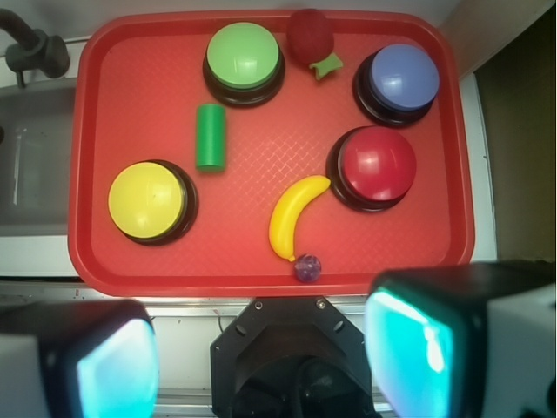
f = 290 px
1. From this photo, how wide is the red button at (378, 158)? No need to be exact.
~73 millimeters.
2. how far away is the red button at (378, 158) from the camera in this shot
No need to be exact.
~265 millimeters.
